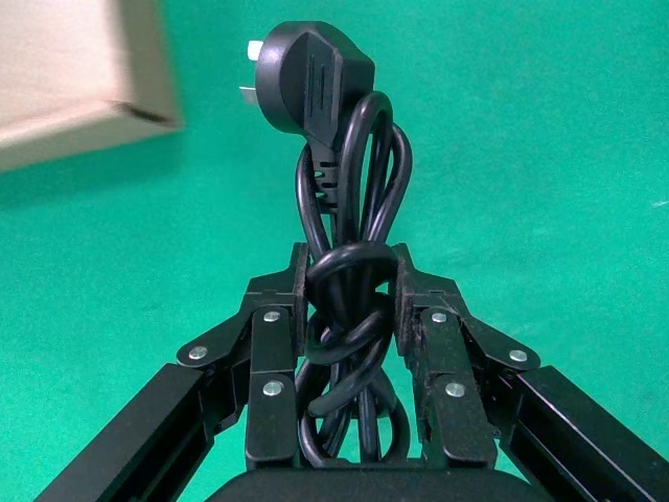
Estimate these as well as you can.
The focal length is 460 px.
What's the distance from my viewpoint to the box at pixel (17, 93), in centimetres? approximately 29.1cm
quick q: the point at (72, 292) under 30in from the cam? yes
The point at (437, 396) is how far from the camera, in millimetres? approximately 95mm
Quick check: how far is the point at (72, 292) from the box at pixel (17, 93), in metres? approximately 0.135m
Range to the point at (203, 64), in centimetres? approximately 27.0cm
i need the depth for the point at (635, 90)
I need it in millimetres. approximately 235mm
